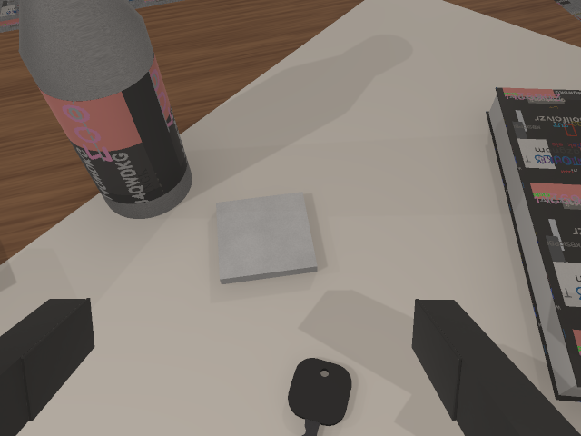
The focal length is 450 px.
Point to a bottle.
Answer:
[108, 99]

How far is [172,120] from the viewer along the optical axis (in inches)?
9.73

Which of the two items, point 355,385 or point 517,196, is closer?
point 355,385

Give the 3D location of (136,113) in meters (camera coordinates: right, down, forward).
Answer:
(-0.074, -0.051, 0.215)

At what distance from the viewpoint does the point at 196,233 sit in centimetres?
26.4

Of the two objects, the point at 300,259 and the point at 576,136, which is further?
the point at 576,136

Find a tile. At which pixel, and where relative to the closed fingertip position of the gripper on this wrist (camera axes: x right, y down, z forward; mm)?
(264, 238), offset (-3, -22, 109)

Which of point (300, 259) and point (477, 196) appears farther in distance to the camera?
point (477, 196)

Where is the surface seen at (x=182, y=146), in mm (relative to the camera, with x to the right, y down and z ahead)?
(-64, -42, 265)

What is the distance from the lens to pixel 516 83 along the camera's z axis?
0.34 m

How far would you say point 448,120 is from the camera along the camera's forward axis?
0.32 meters

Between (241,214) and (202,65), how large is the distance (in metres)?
0.16

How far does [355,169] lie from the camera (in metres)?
0.29

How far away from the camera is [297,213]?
0.26 meters

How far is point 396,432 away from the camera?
197 millimetres

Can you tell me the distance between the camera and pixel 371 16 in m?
0.40

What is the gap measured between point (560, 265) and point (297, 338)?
0.441 ft

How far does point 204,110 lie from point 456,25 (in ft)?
0.75

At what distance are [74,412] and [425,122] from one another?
272mm

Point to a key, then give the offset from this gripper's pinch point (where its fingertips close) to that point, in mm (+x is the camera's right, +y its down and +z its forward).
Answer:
(319,393), offset (25, 47, 60)
